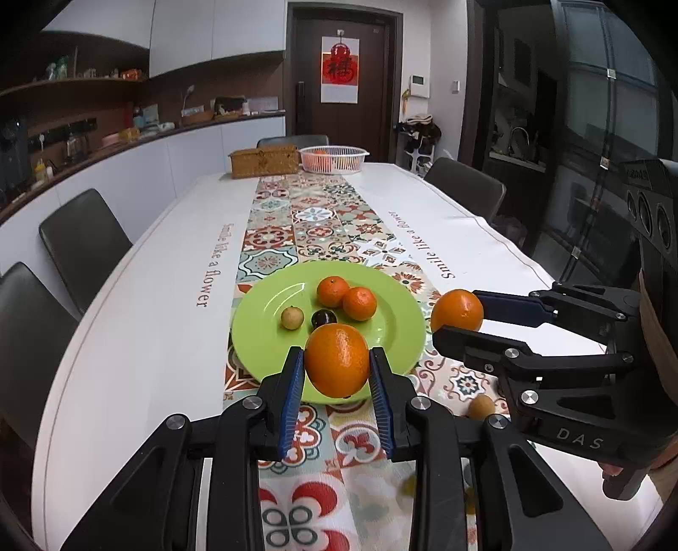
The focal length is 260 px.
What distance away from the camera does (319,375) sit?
108 mm

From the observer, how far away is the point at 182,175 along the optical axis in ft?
5.174

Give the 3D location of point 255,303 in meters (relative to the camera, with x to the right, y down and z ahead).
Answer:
(-0.099, 0.019, 0.311)

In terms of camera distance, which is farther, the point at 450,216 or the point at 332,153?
the point at 332,153

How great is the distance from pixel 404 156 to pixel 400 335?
2.192 meters

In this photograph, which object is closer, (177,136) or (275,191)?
(275,191)

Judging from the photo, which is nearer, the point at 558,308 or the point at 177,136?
the point at 558,308

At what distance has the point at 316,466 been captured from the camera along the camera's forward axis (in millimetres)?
180

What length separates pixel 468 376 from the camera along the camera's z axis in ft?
0.821

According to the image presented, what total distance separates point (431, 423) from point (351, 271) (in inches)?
12.13

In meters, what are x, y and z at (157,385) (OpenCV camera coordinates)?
(-0.199, 0.109, 0.226)

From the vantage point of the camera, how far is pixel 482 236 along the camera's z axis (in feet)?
1.752

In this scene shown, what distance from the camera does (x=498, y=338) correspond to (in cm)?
10.5

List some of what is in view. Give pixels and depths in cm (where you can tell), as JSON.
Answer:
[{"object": "green plate", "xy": [263, 322], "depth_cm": 29.5}, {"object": "dark fruit", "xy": [323, 318]}, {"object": "white basket", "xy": [334, 159], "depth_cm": 84.2}, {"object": "small yellowish fruit", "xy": [293, 318], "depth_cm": 28.4}, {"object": "wicker box", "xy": [264, 161], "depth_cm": 85.2}]

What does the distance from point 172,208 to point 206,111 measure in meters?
1.428

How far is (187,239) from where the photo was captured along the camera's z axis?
0.489 metres

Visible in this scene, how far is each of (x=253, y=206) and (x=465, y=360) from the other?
0.632 meters

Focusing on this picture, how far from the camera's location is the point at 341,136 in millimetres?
2097
